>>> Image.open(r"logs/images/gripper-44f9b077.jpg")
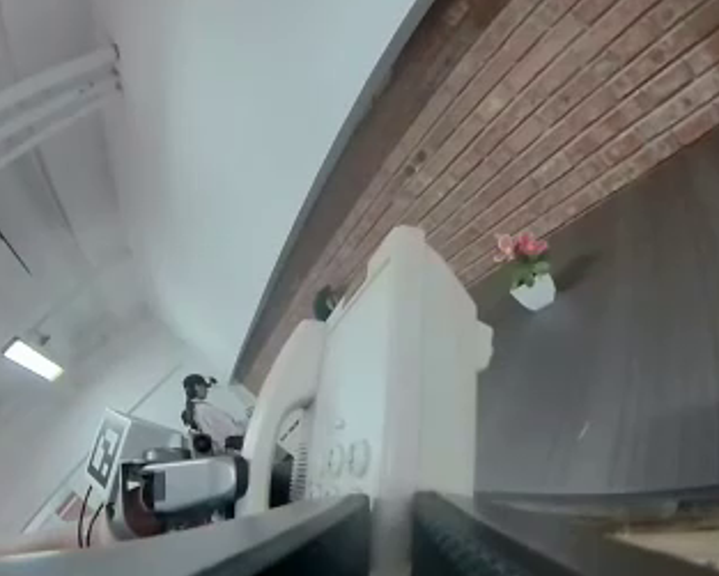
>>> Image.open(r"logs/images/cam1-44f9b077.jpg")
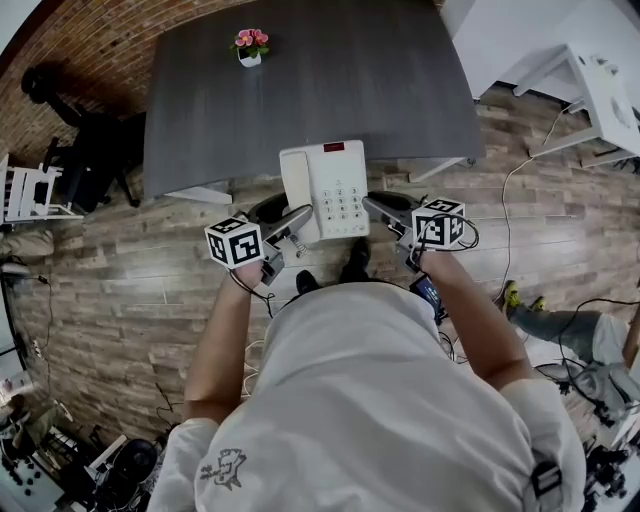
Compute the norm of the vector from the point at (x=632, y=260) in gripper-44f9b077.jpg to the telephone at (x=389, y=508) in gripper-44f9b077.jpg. 61.1 cm
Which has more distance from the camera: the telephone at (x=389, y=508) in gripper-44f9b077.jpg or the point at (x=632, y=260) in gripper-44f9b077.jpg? the point at (x=632, y=260) in gripper-44f9b077.jpg
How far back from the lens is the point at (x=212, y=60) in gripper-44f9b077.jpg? 114.3 cm
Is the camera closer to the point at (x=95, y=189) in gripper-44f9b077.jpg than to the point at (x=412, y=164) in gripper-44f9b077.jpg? nope
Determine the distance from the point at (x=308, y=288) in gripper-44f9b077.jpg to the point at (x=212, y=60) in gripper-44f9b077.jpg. 121.2 cm
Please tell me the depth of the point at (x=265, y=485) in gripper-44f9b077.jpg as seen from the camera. 17.7 cm
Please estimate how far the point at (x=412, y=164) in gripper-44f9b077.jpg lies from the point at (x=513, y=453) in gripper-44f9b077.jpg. 96.1 cm
